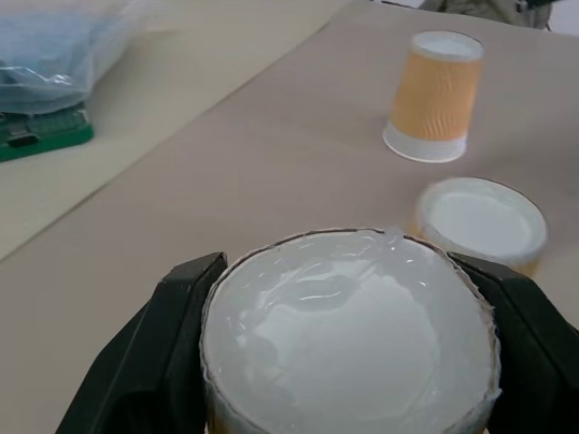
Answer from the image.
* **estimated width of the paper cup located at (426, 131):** 5.8 centimetres
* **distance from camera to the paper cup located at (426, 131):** 33.5 centimetres
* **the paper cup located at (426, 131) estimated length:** 10.0 centimetres
